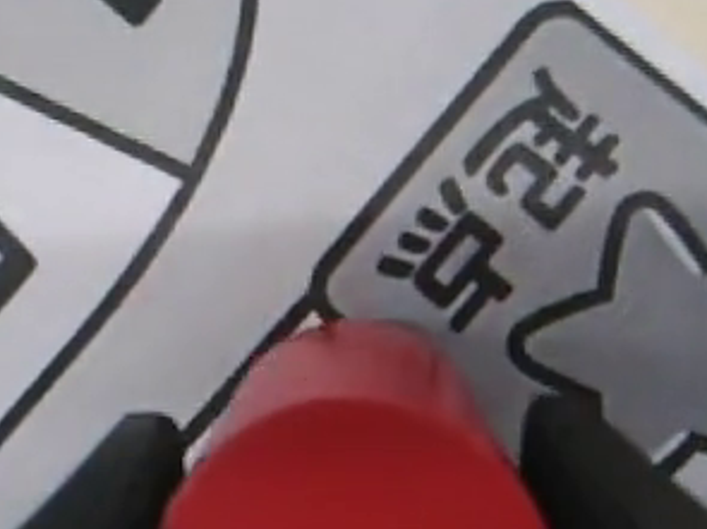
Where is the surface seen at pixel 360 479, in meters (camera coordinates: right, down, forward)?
(0.001, 0.017, 0.094)

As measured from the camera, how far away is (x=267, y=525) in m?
0.10

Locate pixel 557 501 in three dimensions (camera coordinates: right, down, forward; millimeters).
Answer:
(17, 20, 102)

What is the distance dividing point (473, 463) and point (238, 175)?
77 mm

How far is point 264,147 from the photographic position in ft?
0.53

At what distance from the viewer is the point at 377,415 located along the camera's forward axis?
0.309 ft

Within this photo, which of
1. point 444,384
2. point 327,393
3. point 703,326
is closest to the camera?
point 327,393

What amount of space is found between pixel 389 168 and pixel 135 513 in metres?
0.08

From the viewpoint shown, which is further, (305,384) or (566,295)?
(566,295)

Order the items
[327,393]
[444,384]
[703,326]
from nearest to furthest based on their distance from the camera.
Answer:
[327,393]
[444,384]
[703,326]

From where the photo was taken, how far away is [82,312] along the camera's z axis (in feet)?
0.54

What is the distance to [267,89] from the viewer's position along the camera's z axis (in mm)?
160

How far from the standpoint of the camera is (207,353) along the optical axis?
0.534 ft

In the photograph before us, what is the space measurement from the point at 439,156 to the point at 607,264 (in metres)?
0.03

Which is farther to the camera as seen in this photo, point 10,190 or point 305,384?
point 10,190

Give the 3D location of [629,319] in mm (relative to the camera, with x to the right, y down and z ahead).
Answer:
(36, 7, 157)

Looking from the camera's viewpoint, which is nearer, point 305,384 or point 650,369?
point 305,384

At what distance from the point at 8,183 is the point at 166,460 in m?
0.07

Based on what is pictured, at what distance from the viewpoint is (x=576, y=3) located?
0.15 m

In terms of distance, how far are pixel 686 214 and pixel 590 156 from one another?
1.4 centimetres

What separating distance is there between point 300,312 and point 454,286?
0.83 inches

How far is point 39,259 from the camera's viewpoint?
0.17 meters

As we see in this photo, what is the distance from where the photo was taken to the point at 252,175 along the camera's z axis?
0.16 metres
